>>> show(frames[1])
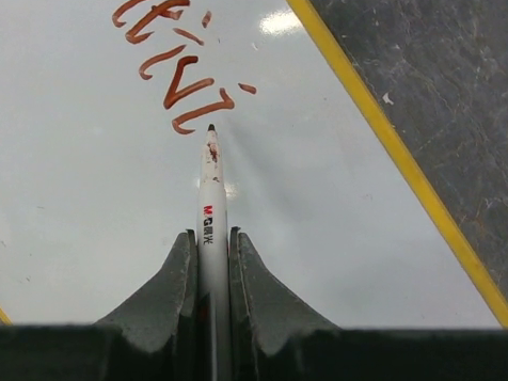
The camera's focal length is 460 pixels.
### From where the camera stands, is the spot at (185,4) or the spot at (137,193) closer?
spot at (185,4)

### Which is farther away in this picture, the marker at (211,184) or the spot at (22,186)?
spot at (22,186)

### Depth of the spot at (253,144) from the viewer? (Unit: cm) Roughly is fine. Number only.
20

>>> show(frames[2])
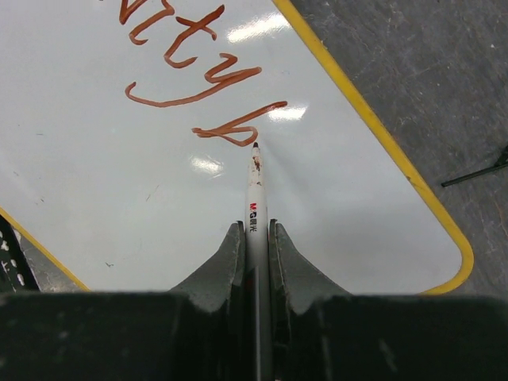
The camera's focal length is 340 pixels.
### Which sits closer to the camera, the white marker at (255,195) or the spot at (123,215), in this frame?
white marker at (255,195)

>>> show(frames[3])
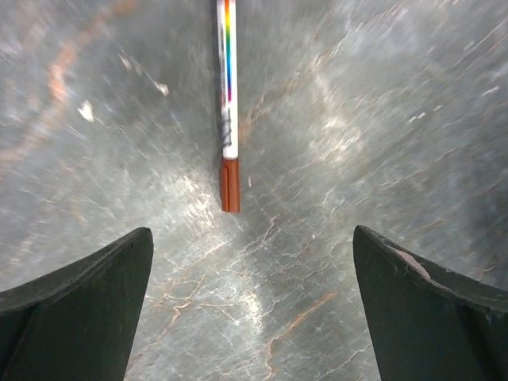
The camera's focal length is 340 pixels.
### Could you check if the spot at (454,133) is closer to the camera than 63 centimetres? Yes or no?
yes

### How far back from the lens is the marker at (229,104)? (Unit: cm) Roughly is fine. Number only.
22

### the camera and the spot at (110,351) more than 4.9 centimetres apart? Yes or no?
yes

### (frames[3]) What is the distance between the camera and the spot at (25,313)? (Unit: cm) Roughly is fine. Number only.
7

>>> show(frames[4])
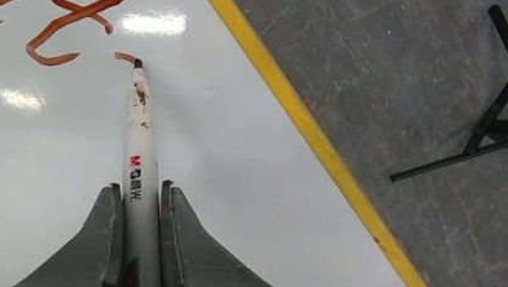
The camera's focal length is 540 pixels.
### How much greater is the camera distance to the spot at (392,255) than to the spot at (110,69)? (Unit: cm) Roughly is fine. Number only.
3

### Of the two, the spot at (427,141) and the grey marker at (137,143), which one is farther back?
spot at (427,141)

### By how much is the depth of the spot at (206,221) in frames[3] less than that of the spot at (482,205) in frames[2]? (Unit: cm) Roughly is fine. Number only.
18

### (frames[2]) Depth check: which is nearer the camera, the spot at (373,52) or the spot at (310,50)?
spot at (310,50)

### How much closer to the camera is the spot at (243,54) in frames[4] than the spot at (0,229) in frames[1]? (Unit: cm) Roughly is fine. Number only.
9

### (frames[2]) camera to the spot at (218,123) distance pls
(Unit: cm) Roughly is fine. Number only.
20

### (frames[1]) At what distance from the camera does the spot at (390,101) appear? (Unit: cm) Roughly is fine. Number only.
40

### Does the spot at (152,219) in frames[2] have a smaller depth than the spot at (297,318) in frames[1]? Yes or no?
no

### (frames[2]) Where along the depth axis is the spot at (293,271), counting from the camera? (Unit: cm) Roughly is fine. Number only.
9

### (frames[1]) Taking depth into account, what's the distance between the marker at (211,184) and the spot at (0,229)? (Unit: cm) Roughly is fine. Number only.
18

